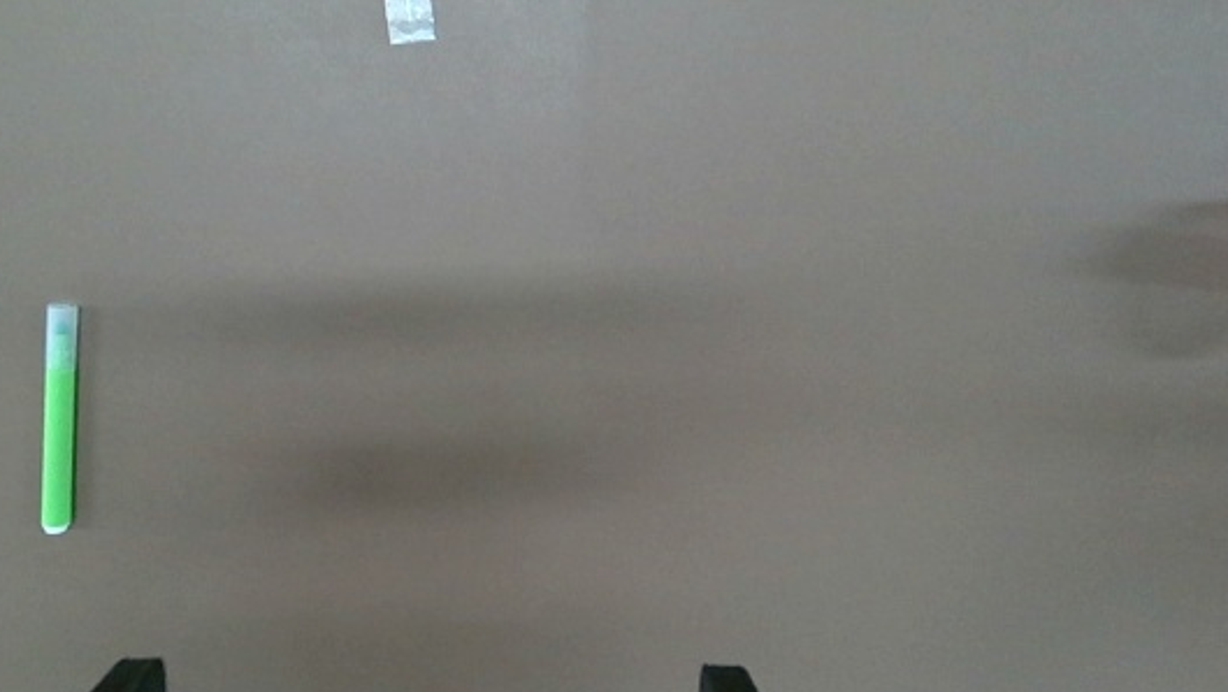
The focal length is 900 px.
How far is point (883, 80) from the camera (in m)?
0.483
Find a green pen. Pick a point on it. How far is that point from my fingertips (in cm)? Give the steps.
Where the fingertips would meet: pixel (435, 682), depth ≈ 16.4 cm
Green pen: pixel (59, 412), depth ≈ 49.8 cm
Forward = object depth - fingertip depth = 49.8 - 16.4 = 33.4 cm
Right of the fingertips ≈ -23.1 cm
Down from the fingertips ≈ -2.3 cm
Straight-line distance = √(forward² + right² + down²) = √(33.4² + (-23.1)² + (-2.3)²) = 40.7 cm
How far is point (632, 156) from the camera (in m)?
0.486
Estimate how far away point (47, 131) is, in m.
0.468
